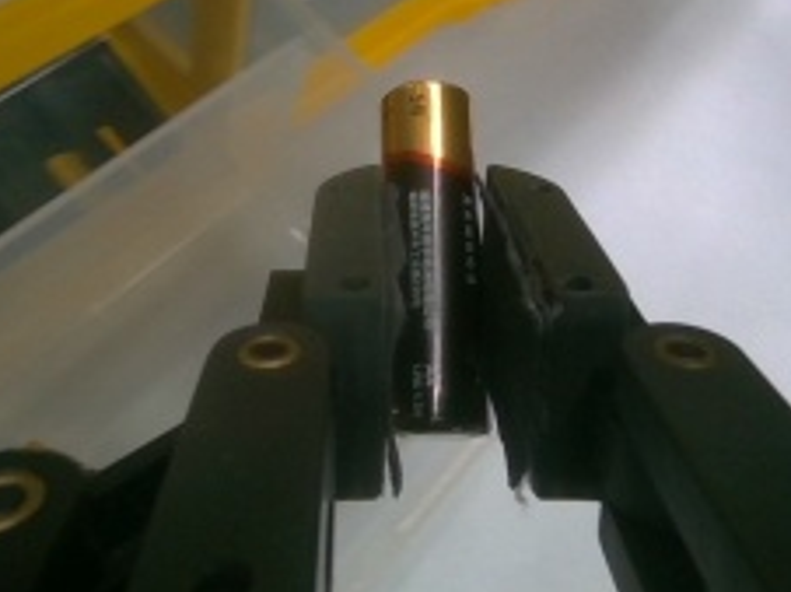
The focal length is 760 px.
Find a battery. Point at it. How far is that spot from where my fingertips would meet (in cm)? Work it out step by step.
Where the fingertips would meet: pixel (424, 236), depth ≈ 11.4 cm
Battery: pixel (425, 106), depth ≈ 9.4 cm
Ahead = object depth - fingertip depth = 9.4 - 11.4 = -2.0 cm
Right of the fingertips ≈ -0.2 cm
Down from the fingertips ≈ -1.7 cm
Straight-line distance = sqrt(ahead^2 + right^2 + down^2) = sqrt((-2.0)^2 + (-0.2)^2 + (-1.7)^2) = 2.6 cm
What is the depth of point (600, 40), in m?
0.309
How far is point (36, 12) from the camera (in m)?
0.121
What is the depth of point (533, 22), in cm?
30.4
